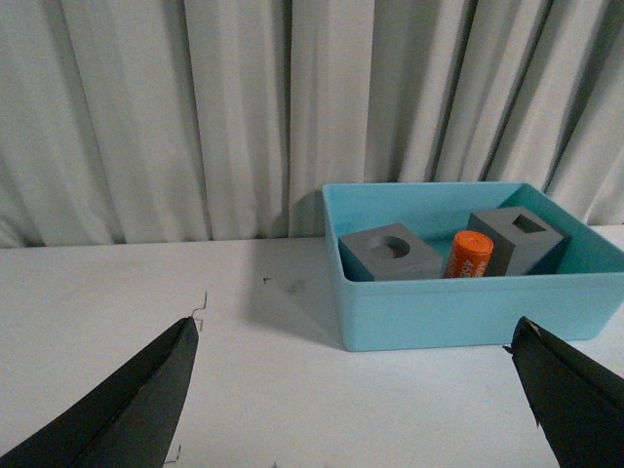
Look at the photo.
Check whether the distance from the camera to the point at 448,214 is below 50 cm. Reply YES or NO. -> NO
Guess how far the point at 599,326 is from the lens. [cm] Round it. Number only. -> 43
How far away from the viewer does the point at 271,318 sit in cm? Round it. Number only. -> 48
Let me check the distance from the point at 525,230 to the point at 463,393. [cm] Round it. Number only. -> 26
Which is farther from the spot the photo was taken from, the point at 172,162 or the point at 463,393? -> point at 172,162
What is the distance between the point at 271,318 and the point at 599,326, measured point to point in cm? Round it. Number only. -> 38
